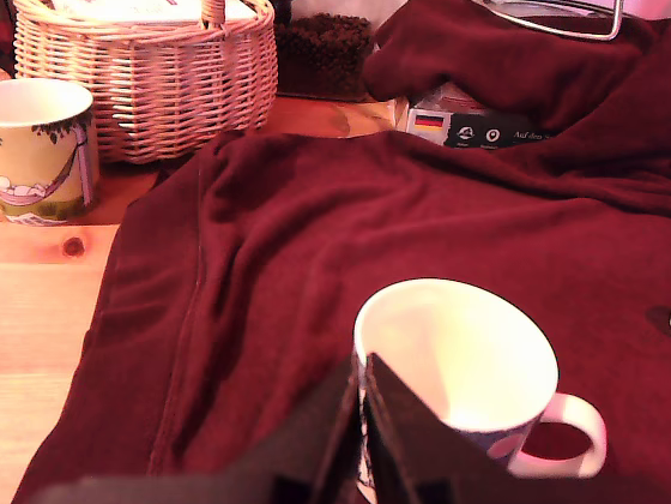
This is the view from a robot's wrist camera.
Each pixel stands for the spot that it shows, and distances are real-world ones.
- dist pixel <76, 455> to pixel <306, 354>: 11 cm.
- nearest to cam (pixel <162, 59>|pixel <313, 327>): Pixel <313, 327>.
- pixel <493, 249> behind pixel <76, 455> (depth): 13 cm.
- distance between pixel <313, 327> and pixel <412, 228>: 11 cm.
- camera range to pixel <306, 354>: 28 cm.
